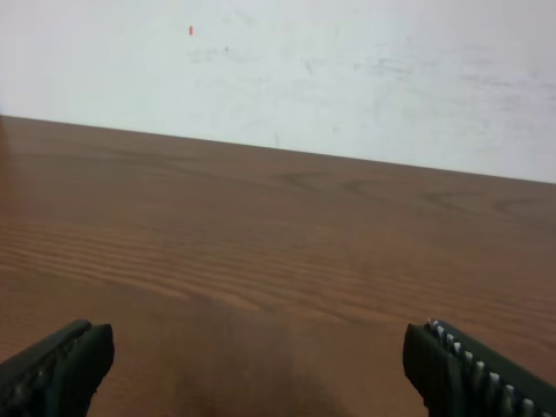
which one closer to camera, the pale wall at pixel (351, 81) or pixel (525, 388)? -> Pixel (525, 388)
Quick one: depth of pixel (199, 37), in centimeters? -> 54.2 centimeters
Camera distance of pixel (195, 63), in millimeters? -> 561 millimeters
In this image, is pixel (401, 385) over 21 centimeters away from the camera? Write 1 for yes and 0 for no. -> 1
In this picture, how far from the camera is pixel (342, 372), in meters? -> 0.277 meters
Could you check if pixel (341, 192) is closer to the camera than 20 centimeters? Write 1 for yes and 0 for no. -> 0
